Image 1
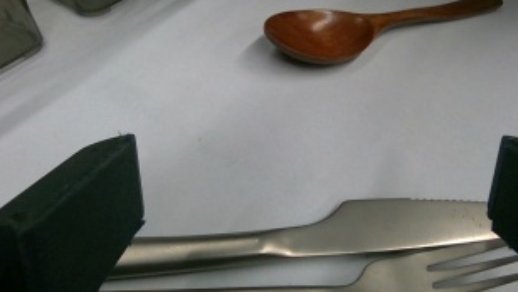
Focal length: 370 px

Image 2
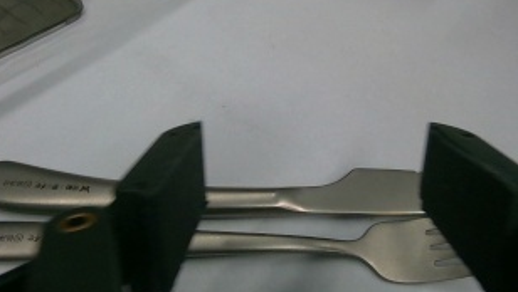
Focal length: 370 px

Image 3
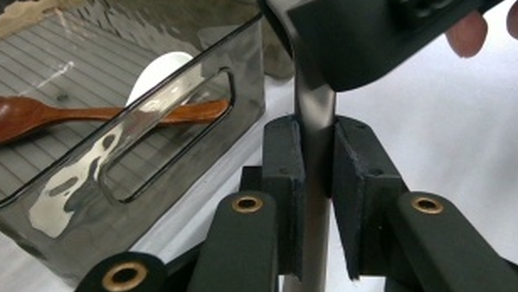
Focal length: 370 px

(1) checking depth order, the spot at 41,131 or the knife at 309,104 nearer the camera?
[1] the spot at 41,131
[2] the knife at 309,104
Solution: [2]
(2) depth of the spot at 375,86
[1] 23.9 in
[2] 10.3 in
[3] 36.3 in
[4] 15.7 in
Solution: [2]
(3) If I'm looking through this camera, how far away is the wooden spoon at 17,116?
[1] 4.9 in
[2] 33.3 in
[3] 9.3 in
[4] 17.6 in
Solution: [3]
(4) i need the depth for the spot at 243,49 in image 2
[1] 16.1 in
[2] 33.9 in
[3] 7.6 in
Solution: [3]
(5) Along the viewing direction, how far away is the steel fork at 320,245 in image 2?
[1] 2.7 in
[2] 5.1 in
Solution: [2]
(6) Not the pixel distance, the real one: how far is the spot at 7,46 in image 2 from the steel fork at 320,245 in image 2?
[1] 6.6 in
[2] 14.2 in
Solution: [1]
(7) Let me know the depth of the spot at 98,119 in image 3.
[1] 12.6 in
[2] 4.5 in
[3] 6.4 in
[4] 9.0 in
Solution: [4]
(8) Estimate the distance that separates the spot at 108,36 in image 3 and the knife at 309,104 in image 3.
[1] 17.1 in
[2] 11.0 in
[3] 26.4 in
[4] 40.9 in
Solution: [2]
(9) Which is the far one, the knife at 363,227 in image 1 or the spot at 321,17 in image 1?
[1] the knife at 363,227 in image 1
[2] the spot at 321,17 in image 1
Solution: [2]
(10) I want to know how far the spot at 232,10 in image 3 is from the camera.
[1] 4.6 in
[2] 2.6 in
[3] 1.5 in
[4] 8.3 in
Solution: [4]
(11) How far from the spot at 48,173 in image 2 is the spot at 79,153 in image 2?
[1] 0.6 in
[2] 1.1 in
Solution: [1]
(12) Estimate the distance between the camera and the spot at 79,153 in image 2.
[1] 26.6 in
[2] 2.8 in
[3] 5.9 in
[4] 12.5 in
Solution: [3]
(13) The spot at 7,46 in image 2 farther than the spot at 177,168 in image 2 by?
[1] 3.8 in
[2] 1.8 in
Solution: [1]
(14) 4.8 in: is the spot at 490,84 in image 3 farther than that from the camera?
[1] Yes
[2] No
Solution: [1]
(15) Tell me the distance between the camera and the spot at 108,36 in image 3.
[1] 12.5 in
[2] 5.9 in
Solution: [1]
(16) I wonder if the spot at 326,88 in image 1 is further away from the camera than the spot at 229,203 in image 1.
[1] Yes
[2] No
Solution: [1]
